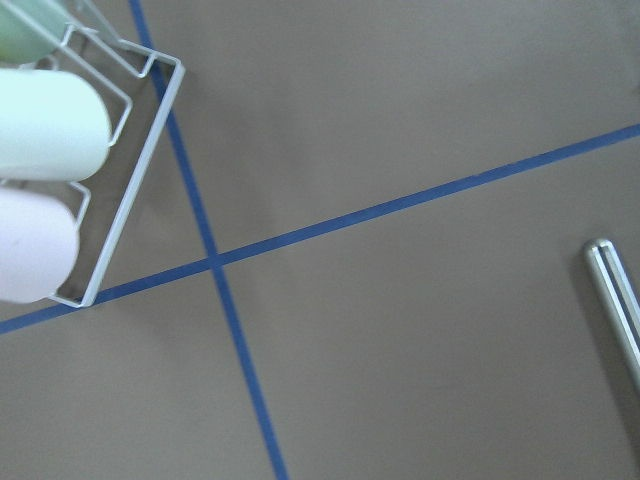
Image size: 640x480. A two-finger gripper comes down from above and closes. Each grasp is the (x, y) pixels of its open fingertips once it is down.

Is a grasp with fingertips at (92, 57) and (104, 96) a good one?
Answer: No

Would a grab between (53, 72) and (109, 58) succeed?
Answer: No

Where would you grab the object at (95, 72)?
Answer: [[83, 84], [104, 60]]

